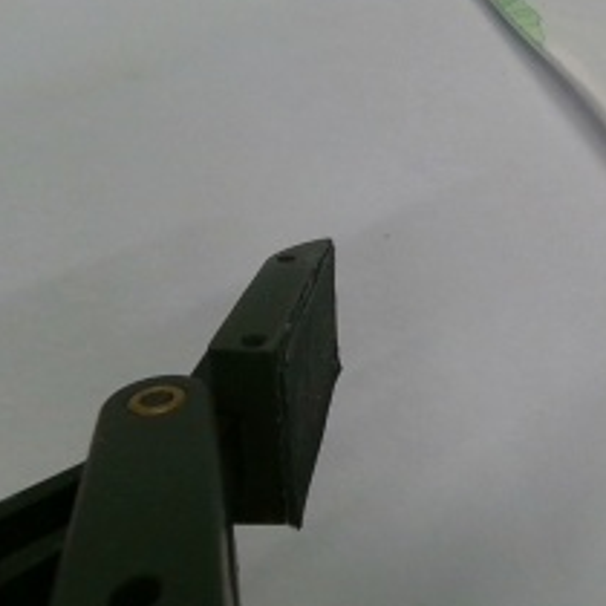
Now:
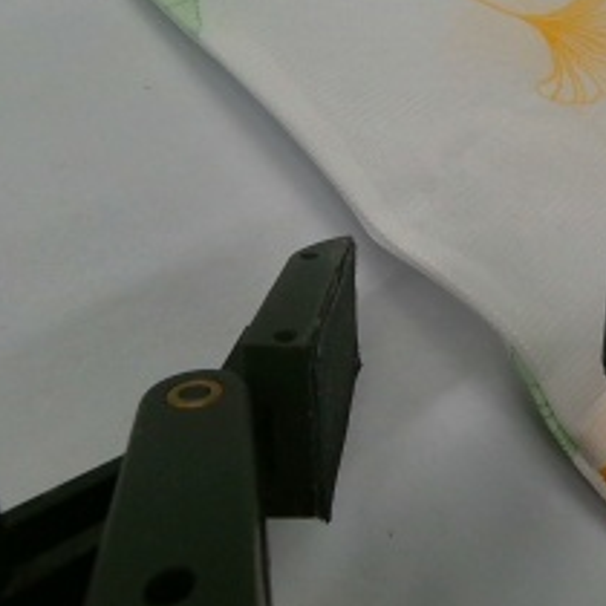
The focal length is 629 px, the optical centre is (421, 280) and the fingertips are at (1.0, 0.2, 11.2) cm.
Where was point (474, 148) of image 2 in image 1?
out of view
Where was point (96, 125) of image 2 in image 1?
[479, 89]
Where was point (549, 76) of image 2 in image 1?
out of view
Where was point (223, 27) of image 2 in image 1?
[553, 43]
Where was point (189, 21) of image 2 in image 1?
[535, 36]
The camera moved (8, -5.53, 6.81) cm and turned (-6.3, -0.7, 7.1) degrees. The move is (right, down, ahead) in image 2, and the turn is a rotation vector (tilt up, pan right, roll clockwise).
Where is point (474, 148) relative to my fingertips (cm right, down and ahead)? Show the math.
Match in image 1: out of view, so can't triangulate
Depth by eye ~ 14.4 cm
Right of the camera = (x - centre x) * depth / focal length = (474 - 421) * 14.4 / 629 = 1.2 cm
Down from the camera = (y - centre y) * depth / focal length = (148 - 280) * 14.4 / 629 = -3.0 cm
Offset = (right, down, depth) - fingertips = (1.2, -3.0, 14.4) - (1.0, 0.2, 11.2) = (0.2, -3.2, 3.2) cm
If I closed now, would that point be between the fingertips? no
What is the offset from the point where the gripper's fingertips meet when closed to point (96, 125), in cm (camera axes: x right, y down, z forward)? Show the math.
Match in image 1: (479, 89)
Lens distortion: small
Corrected for the turn = (479, 89) rotated by (6.3, 0.7, -7.1) degrees = (460, 4)
Disparity in x = 460 - 96 = 364 px
Pixels from centre = 460 - 421 = 39 px
Depth = (focal length * move right - pixels from centre * move ahead) / disparity = (629 * 8 - 39 * 6.81) / 364 = (5032 - 265.59) / 364 = 4766.41 / 364 = 13.1 cm
Right of the camera = (x - centre x) * depth / focal length = (96 - 421) * 13.1 / 629 = -6.8 cm
Down from the camera = (y - centre y) * depth / focal length = (125 - 280) * 13.1 / 629 = -3.2 cm
Offset = (right, down, depth) - fingertips = (-6.8, -3.2, 13.1) - (1.0, 0.2, 11.2) = (-7.8, -3.4, 1.9) cm
If I closed now, would that point be between the fingertips? no
